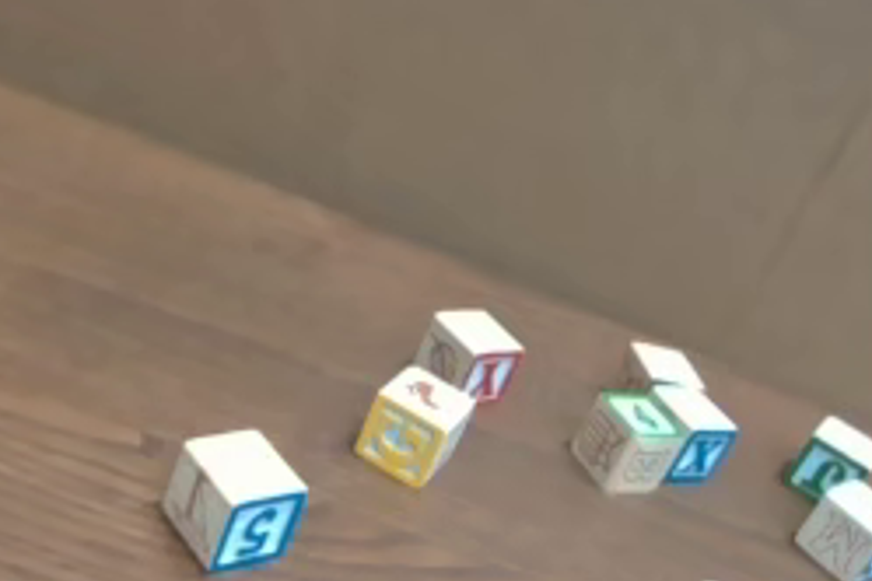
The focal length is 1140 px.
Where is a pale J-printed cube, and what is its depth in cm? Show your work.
Pixel: (236, 498)
Edges: (193, 442), (276, 555)
Apparent span = √((276 - 193)² + (555 - 442)²) = 140 px
Actual span ≈ 4.5 cm
Distance = focal length × actual span / apparent span = 1140 × 4.5 / 140 = 36.6 cm
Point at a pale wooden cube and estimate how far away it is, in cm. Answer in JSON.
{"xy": [859, 530], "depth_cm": 47.1}
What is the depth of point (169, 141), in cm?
64.8
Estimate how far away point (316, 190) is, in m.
0.646
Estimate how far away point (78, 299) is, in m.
0.458
